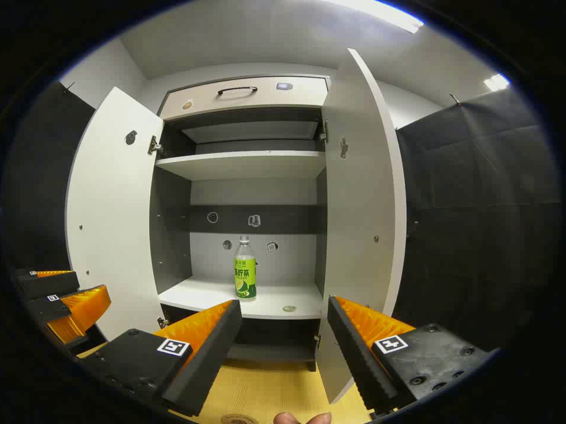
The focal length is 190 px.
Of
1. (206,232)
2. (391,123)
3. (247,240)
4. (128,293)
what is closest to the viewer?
(391,123)

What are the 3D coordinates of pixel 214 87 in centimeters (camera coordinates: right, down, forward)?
(-21.1, -44.3, 43.9)

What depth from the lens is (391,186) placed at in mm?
169

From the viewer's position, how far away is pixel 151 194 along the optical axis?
437mm

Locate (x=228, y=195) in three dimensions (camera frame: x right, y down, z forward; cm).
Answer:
(-21.7, -7.4, 72.7)

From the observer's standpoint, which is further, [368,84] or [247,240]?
[247,240]

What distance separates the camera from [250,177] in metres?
0.69

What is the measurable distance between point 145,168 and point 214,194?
0.35 m

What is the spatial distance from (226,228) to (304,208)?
324 millimetres

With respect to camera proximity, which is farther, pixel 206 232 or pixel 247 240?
pixel 206 232

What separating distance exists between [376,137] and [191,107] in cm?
51.2

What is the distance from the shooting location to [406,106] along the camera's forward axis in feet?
5.37

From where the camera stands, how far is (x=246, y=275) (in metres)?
0.51

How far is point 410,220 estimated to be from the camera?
94.3 cm

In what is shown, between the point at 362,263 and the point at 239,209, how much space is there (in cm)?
57.8

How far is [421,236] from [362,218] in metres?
0.91

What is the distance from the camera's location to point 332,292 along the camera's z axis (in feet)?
1.17

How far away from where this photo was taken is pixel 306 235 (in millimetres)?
738

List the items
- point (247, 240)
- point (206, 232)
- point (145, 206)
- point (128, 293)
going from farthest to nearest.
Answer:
point (206, 232) > point (247, 240) > point (145, 206) > point (128, 293)

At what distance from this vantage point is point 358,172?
0.841ft

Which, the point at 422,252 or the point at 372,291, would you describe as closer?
the point at 372,291

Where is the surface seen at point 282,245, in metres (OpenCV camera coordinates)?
(-0.003, 0.152, 0.734)

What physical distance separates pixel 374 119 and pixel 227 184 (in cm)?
63.7
